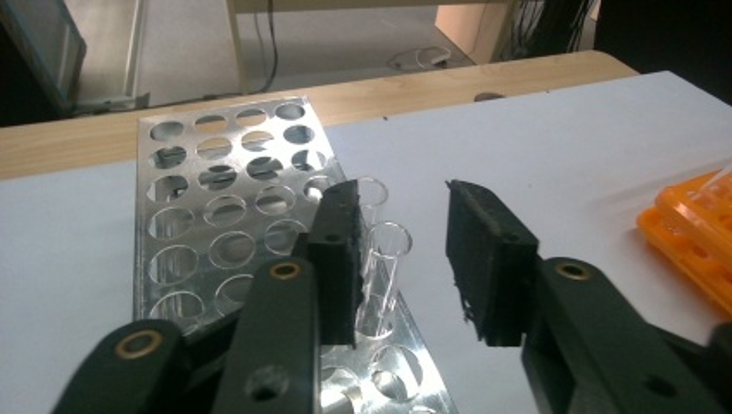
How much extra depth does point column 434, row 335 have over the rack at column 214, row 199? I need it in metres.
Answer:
around 0.039 m
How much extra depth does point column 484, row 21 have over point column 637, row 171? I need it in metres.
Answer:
around 1.344 m
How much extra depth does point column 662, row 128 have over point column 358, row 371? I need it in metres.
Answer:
around 0.253 m
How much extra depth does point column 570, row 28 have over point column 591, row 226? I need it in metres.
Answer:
around 0.994 m
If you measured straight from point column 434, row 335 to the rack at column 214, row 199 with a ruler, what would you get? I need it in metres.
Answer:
around 0.144 m
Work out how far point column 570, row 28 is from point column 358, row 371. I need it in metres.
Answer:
around 1.509 m
